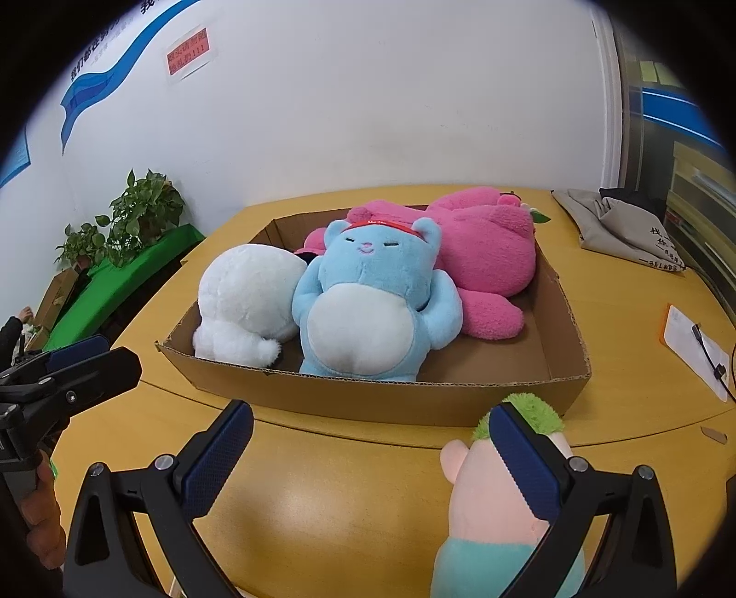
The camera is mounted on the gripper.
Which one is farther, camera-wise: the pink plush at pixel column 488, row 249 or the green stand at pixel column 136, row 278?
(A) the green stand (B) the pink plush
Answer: (A) the green stand
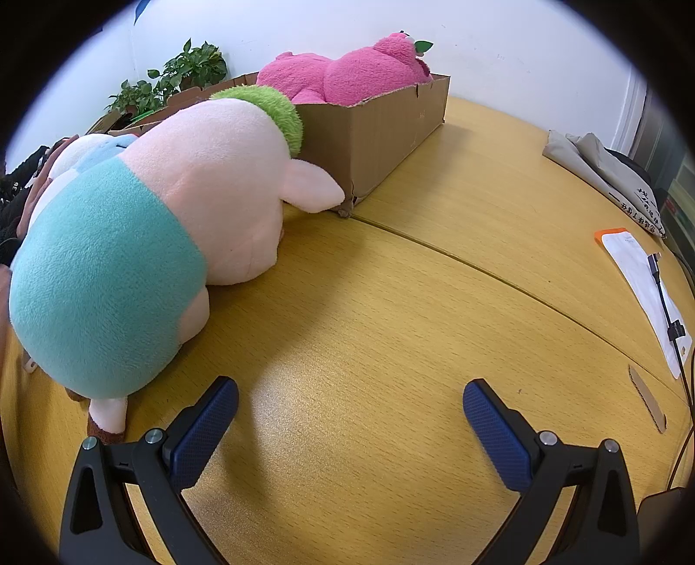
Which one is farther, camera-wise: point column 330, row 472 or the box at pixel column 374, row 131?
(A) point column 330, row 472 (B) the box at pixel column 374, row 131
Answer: (B) the box at pixel column 374, row 131
